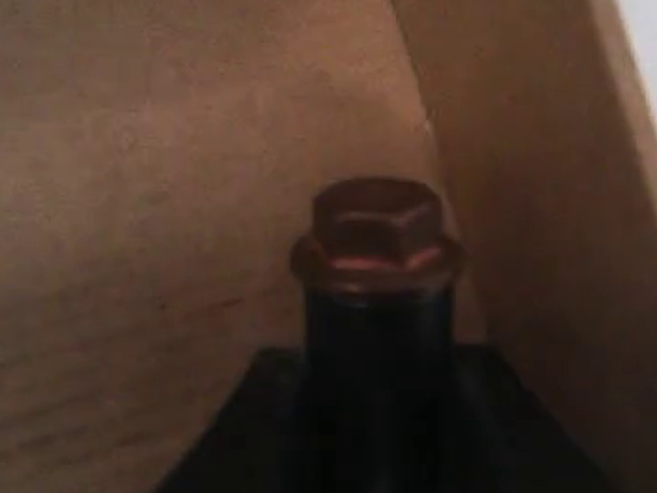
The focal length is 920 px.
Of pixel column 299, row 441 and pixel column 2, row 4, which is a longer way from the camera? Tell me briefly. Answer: Pixel column 2, row 4 is further.
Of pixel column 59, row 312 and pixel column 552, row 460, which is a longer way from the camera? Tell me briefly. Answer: Pixel column 59, row 312 is further.
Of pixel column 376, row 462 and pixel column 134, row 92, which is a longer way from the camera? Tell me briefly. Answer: Pixel column 134, row 92 is further.
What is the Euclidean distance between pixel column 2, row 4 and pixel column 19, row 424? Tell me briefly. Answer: About 5.7 centimeters apart.
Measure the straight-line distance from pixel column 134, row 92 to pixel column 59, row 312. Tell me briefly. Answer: Somewhere around 3.3 centimeters.
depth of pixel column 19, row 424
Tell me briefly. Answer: Roughly 12.5 centimeters.
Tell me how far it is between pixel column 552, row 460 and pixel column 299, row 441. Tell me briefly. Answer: Straight line: 2.7 centimeters.
